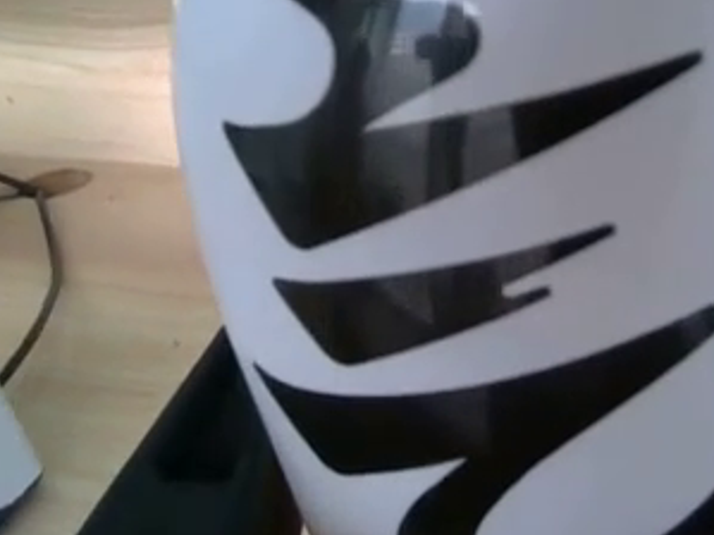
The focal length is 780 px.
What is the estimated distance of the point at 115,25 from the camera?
55.5cm

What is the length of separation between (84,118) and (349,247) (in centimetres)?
58.6

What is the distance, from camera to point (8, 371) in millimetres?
390

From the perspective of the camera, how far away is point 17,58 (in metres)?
0.599

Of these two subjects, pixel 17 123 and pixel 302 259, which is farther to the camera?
pixel 17 123

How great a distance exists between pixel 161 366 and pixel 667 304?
358mm

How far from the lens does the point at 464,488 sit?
6.8 cm

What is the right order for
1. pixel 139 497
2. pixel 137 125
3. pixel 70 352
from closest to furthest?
pixel 139 497 < pixel 70 352 < pixel 137 125

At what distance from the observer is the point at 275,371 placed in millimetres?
74

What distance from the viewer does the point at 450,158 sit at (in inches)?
2.18

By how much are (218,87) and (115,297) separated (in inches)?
15.99

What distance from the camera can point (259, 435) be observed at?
9.0 centimetres

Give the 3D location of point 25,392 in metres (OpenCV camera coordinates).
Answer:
(-0.151, 0.058, 0.391)

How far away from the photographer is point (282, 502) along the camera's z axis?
0.287 feet

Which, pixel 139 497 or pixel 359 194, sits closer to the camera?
pixel 359 194

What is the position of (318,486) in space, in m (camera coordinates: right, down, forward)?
(-0.004, 0.021, 0.079)

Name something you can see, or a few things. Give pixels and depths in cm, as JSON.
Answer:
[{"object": "bottle", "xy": [591, 256], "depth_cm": 5.6}]

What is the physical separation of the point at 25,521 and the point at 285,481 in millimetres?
269
